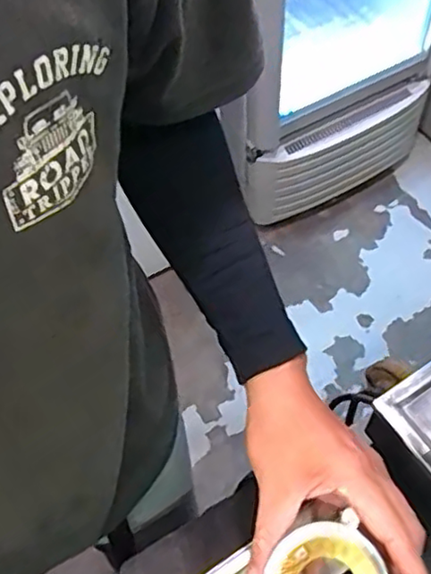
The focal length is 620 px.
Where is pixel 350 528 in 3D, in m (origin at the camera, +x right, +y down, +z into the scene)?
(0.083, 0.149, 0.383)

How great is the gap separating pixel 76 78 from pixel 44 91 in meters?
0.017

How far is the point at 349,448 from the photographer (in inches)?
15.49

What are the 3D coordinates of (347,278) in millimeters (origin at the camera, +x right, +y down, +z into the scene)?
(372, -25, 1750)

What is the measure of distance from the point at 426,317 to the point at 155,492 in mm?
1226

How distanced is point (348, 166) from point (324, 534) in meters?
1.658

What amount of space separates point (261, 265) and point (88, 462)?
18.2 cm

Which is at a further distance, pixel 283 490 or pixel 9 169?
pixel 283 490

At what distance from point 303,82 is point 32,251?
187.5cm

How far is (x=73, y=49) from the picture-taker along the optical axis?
0.788 ft

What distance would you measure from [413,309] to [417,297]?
0.041 metres

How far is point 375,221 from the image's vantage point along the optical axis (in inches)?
72.38

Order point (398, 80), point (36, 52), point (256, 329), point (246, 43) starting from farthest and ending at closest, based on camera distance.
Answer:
point (398, 80) > point (256, 329) > point (246, 43) > point (36, 52)

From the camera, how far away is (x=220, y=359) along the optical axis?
5.226ft

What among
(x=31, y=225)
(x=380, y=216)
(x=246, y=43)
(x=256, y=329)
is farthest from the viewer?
(x=380, y=216)

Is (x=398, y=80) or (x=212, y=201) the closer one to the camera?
(x=212, y=201)

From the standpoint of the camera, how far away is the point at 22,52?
0.730 feet

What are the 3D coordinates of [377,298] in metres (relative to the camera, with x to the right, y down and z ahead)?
(0.450, 0.032, 1.720)

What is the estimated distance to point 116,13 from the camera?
0.252 meters

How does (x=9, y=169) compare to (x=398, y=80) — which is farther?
(x=398, y=80)

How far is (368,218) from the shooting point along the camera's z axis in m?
1.843

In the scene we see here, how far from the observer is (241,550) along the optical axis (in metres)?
0.479

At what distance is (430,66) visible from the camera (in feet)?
5.366
